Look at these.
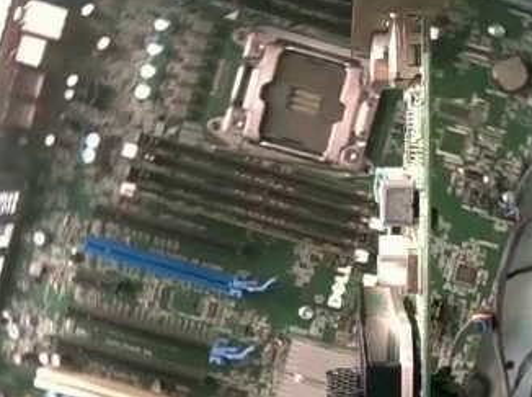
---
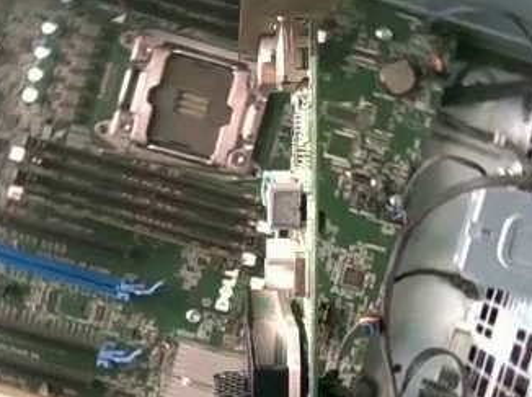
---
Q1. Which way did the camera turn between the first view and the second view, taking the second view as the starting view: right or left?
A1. left

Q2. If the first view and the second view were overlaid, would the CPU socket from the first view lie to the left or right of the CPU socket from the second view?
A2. right

